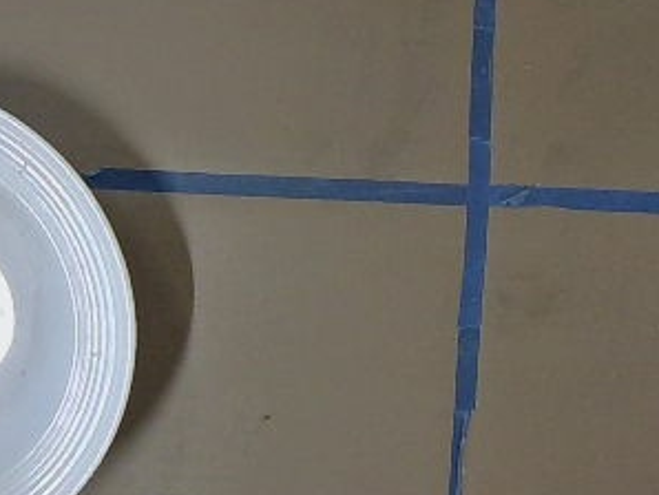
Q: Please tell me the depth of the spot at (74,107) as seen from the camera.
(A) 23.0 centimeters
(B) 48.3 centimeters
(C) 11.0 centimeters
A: (B) 48.3 centimeters
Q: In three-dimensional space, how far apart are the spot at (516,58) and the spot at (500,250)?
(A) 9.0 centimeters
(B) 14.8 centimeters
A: (A) 9.0 centimeters
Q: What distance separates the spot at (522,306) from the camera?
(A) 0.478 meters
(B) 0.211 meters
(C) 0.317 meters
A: (A) 0.478 meters
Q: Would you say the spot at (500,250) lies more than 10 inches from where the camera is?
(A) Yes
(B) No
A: (A) Yes
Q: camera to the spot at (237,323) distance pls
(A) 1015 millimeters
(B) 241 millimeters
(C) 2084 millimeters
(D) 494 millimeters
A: (D) 494 millimeters
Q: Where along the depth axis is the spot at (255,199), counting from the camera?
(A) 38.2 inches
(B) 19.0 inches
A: (B) 19.0 inches
